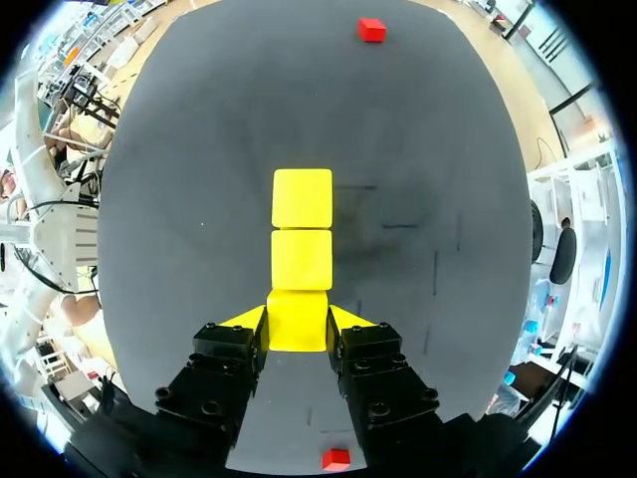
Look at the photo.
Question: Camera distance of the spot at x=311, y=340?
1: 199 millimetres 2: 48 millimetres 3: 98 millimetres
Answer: 3

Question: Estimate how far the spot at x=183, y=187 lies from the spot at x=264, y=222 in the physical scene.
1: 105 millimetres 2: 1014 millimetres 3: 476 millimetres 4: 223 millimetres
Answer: 1

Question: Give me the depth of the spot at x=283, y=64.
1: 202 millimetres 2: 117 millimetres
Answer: 1

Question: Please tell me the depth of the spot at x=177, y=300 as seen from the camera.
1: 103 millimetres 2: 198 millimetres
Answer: 2

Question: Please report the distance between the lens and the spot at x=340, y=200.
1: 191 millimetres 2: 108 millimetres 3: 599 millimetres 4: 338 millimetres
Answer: 1

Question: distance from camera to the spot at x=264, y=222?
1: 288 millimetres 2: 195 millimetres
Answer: 2

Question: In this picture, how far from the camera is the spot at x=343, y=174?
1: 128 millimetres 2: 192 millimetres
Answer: 2

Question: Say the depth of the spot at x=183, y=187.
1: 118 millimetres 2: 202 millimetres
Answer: 2

